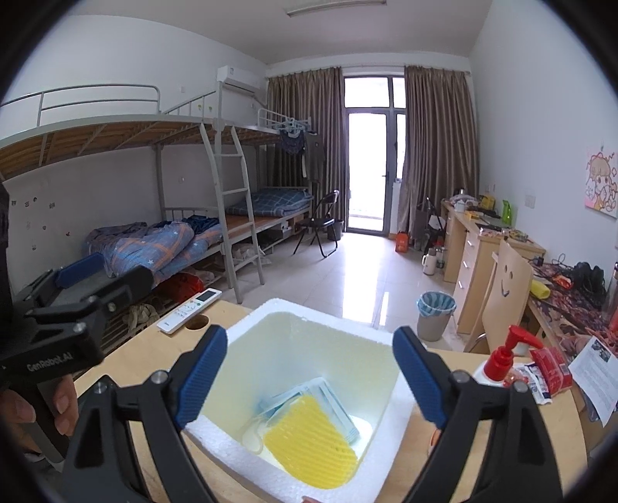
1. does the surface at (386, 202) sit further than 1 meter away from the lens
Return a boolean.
true
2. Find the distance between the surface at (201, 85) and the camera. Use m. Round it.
It's about 2.19 meters away.
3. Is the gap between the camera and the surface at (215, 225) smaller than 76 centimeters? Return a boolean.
false
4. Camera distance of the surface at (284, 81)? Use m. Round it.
It's roughly 3.13 meters from the lens.
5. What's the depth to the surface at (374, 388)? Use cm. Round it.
That's 21 centimeters.
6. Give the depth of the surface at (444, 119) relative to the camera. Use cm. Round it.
246 centimeters from the camera.
